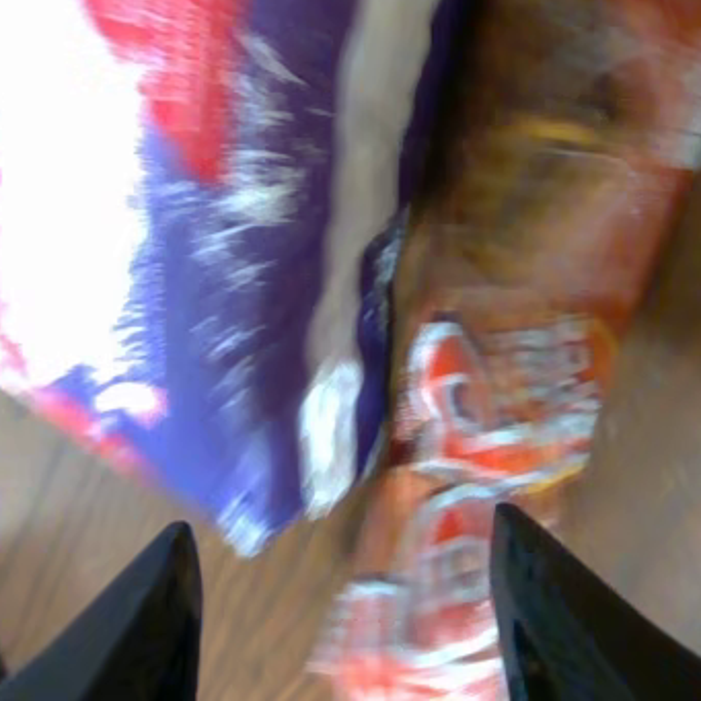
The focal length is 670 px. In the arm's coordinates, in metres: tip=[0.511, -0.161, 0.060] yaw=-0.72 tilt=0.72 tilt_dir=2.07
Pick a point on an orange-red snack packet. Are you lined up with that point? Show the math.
Orange-red snack packet: at (537, 375)
Where the gripper would land if lowered vertically: (475, 472)
Error right in the picture: about 0.011 m
Error up in the picture: about 0.021 m
Picture right, in the arm's axes = (cos(yaw), sin(yaw)) = (cos(-0.72), sin(-0.72)) = (0.752, -0.659)
Picture up, in the arm's axes = (-sin(yaw), cos(yaw)) = (0.659, 0.752)
Move = error right * picture right + error up * picture up = 0.011 * (0.752, -0.659) + 0.021 * (0.659, 0.752) = (0.022, 0.009) m
Goal = tip + move = (0.511, -0.161) + (0.022, 0.009) = (0.533, -0.152) m
Length of the move = sqrt(0.022^2 + 0.009^2) = 0.024 m
Lined up (within 0.02 m)? 0.024 >= 0.02, so no
